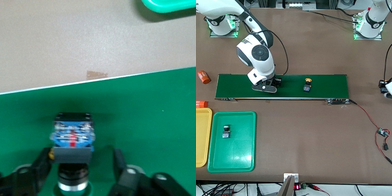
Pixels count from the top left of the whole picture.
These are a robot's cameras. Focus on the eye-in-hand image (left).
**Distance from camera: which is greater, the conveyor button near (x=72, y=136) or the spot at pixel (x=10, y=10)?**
the spot at pixel (x=10, y=10)

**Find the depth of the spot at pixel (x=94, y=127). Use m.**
0.158 m

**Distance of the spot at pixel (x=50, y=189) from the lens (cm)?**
16.4 cm

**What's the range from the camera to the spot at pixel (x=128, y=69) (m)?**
0.224 m

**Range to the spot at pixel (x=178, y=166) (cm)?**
16.7 cm

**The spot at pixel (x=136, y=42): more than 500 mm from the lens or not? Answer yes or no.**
no

